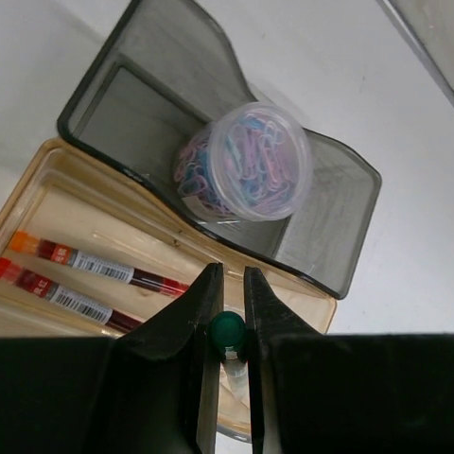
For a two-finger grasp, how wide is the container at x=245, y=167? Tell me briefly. About 2.9 inches.
